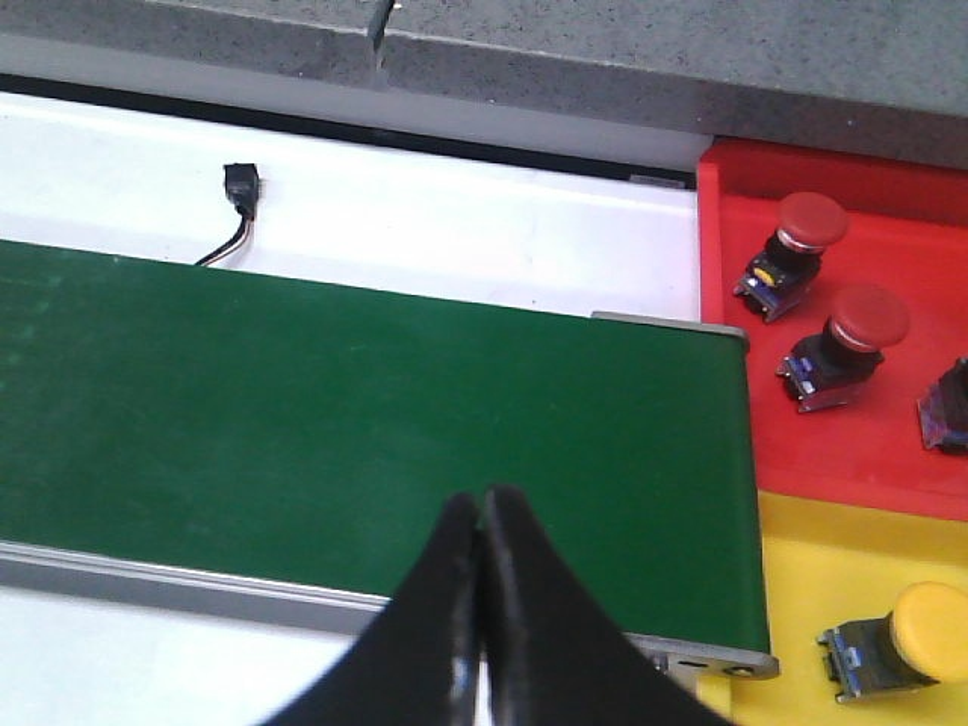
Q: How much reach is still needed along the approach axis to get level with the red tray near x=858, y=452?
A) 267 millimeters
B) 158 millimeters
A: A
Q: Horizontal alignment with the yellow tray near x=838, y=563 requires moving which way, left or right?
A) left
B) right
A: B
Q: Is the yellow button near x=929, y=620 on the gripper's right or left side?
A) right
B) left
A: A
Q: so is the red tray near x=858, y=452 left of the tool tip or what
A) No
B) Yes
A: A
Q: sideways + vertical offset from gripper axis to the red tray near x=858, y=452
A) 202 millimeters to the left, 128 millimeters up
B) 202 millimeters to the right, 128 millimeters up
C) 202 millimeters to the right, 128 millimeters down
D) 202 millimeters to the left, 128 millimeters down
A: C
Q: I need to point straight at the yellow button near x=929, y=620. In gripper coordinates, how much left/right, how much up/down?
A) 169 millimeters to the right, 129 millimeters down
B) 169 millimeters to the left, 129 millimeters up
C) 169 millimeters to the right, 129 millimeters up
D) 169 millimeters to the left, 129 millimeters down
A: A
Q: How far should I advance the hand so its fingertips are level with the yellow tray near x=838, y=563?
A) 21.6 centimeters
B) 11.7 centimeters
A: A
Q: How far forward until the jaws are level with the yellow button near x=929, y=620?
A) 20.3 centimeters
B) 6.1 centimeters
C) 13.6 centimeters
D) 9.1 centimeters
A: C
